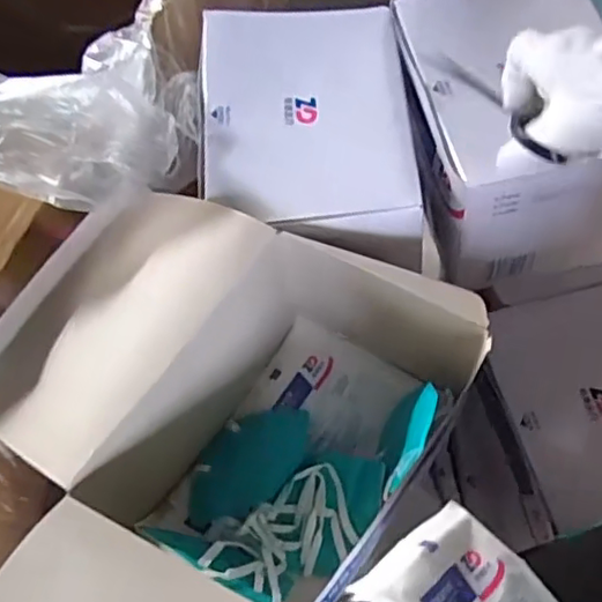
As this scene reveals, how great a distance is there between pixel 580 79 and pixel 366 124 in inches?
9.53

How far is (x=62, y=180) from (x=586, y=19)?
1.822ft

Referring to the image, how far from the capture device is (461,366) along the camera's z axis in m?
0.590

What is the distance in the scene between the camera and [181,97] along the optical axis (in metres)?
0.702

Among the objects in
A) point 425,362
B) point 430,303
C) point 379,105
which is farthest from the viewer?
point 379,105

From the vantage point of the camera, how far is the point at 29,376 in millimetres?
659

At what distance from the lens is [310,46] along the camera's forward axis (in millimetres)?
724

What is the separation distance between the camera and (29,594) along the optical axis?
17.54 inches

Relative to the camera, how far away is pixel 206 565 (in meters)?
0.501

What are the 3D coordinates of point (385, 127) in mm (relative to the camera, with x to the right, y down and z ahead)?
(83, -163, 677)

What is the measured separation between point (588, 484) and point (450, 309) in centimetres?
25.3

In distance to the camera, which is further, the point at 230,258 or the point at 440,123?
the point at 440,123

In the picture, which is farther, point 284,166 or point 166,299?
point 284,166

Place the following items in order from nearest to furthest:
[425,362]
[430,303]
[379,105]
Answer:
[430,303]
[425,362]
[379,105]

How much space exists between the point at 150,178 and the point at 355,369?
0.879 feet

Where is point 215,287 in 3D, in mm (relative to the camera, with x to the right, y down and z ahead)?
(-68, -9, 575)

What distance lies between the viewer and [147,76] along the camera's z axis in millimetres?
678

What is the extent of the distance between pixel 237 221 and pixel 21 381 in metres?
0.252

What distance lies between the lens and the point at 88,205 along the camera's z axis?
2.152 ft

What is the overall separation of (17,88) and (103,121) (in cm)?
7.3

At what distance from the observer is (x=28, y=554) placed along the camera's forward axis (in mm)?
458

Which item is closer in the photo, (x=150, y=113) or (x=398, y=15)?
(x=150, y=113)

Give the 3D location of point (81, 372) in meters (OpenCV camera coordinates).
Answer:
(-0.171, 0.059, 0.560)
